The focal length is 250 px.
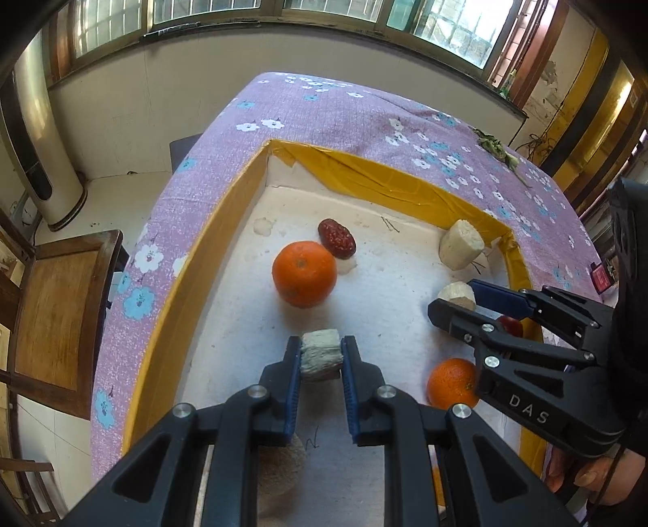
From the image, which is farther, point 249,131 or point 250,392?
point 249,131

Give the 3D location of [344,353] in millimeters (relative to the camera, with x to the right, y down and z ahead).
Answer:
(10, 33, 106)

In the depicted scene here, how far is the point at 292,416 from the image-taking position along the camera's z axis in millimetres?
73

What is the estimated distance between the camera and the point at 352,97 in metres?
0.31

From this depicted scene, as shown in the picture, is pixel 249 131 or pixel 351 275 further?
pixel 249 131

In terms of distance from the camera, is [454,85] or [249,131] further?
[454,85]

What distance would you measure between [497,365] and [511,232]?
6.39 inches

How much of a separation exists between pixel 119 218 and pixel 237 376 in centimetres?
143.2

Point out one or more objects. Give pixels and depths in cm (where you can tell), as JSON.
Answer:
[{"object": "wooden chair", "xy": [61, 304]}, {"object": "yellow-walled tray", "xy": [227, 227], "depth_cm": 13.1}, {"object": "pale greyish chunk", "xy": [320, 358], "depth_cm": 10.5}, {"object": "red date", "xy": [336, 239], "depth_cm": 15.8}, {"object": "larger pale cylinder", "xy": [462, 245], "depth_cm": 16.4}]

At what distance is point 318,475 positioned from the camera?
0.10 metres

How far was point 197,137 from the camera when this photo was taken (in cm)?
64.5

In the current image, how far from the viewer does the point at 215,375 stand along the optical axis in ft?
0.37

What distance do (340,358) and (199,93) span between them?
4.205ft

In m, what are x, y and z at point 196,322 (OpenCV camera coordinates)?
(-0.063, 0.022, 0.114)

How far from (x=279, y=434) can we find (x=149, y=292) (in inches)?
4.73

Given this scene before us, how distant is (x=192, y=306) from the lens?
0.350 feet

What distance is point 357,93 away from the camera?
1.078 feet

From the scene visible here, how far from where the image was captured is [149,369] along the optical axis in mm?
73
